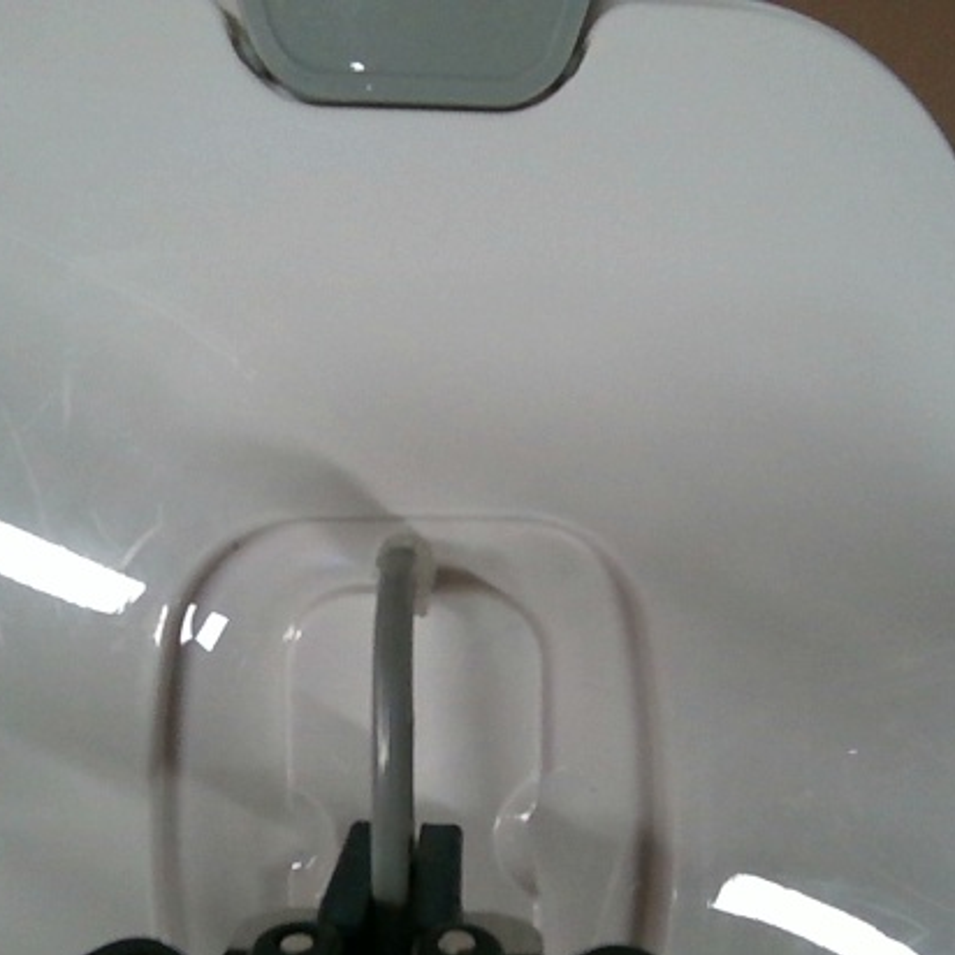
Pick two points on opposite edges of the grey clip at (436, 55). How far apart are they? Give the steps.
Physical span ≈ 5.8 cm
Edges: (244, 55), (578, 55)
Span in pixels = 578 − 244 = 334 px
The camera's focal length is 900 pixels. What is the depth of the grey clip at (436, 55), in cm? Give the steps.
Distance = focal length × physical span / span in pixels = 900 × 5.8 / 334 = 15.6 cm
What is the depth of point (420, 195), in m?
0.159
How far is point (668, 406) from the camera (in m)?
0.165
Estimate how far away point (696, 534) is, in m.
0.167
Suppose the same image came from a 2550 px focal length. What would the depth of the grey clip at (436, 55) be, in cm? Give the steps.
Distance = focal length × physical span / span in pixels = 2550 × 5.8 / 334 = 44.3 cm
